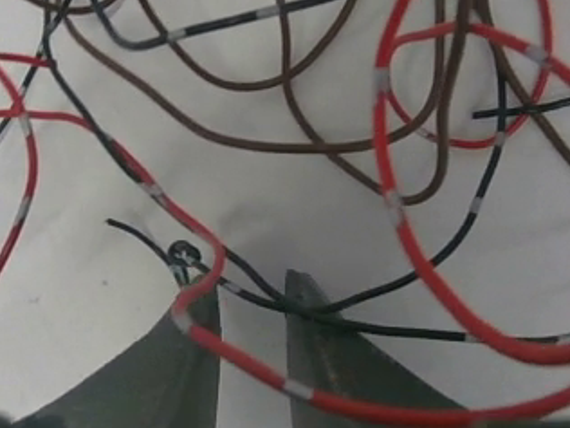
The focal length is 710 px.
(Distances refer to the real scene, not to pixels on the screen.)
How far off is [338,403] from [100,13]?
0.388 feet

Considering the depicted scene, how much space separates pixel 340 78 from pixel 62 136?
7.3cm

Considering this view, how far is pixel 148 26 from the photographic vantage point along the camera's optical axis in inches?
6.27

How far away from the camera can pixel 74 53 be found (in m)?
0.168

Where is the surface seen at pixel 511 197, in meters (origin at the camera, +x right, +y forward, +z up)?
(0.043, 0.134, 0.003)

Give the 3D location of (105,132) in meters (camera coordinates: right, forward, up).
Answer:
(-0.043, 0.167, 0.020)

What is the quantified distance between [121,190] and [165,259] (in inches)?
0.78

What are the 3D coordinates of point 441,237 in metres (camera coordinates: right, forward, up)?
(0.031, 0.140, -0.005)

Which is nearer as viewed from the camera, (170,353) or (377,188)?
(170,353)

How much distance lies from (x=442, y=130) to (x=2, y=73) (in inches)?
4.42

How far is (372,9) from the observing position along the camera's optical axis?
0.139 m

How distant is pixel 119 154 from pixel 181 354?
3.09 inches

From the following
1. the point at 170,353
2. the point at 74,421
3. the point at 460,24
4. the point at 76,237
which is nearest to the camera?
the point at 74,421

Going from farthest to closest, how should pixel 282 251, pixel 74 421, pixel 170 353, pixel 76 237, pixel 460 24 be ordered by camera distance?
pixel 76 237 → pixel 282 251 → pixel 460 24 → pixel 170 353 → pixel 74 421

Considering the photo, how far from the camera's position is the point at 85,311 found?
17.7 cm

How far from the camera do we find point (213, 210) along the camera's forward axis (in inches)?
6.26

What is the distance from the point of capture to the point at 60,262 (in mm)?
178

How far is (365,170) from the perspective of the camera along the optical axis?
14.4 centimetres

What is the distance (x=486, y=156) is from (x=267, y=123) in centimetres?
4.6

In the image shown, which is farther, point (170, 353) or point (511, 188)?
point (511, 188)

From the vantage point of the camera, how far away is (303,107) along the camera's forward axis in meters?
0.148

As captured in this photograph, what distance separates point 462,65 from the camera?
0.440 feet

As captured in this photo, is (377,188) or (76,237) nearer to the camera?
(377,188)
